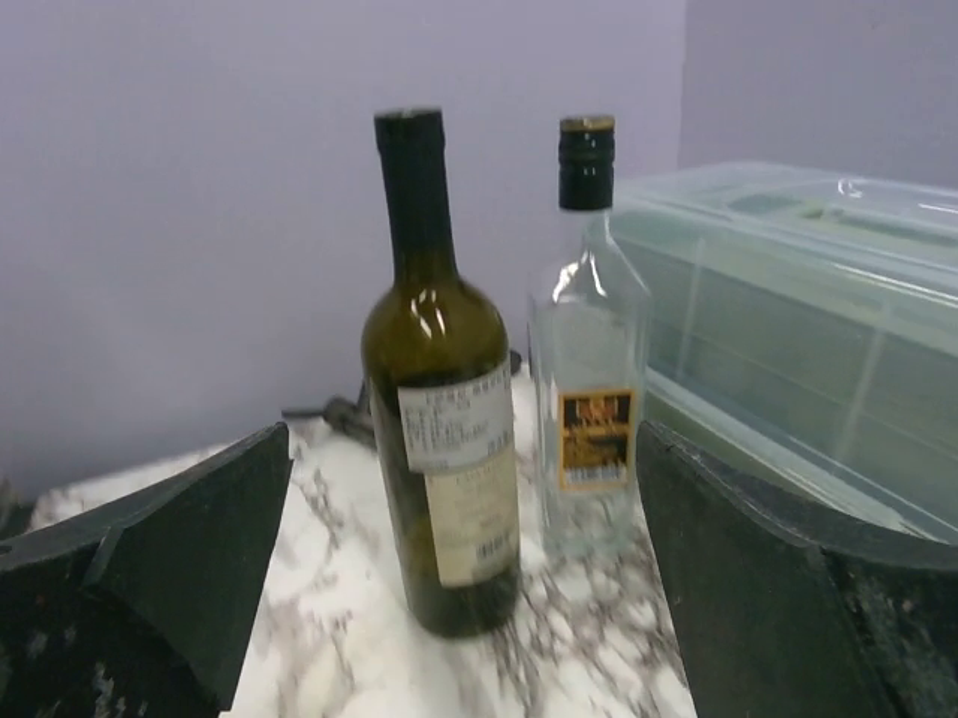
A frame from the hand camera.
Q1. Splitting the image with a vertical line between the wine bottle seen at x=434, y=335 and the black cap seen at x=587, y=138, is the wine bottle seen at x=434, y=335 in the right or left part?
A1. left

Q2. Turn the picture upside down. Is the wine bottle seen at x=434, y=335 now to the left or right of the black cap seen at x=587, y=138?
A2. right

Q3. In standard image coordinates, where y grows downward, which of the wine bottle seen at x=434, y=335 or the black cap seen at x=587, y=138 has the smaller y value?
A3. the black cap

